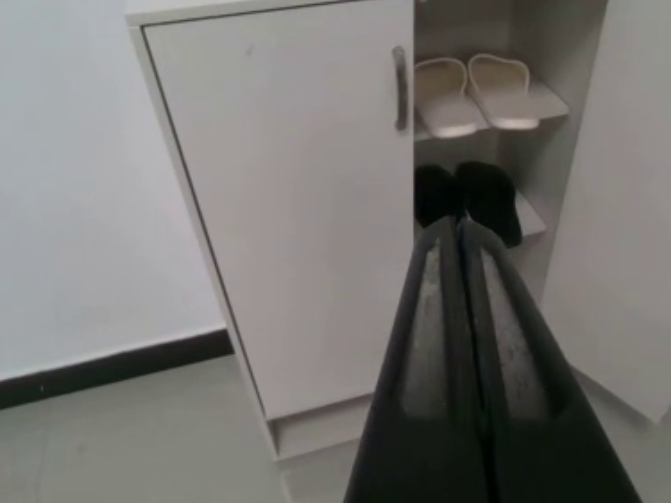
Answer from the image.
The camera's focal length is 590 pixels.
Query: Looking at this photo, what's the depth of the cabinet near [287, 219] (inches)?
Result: 29.9 in
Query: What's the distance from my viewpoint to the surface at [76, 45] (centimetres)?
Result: 88.6 cm
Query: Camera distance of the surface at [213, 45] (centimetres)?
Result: 60.5 cm
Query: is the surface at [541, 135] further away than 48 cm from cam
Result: Yep
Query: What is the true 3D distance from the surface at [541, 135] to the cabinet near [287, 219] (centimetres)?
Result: 47.1 cm
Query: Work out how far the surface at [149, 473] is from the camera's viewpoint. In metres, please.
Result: 1.165 m
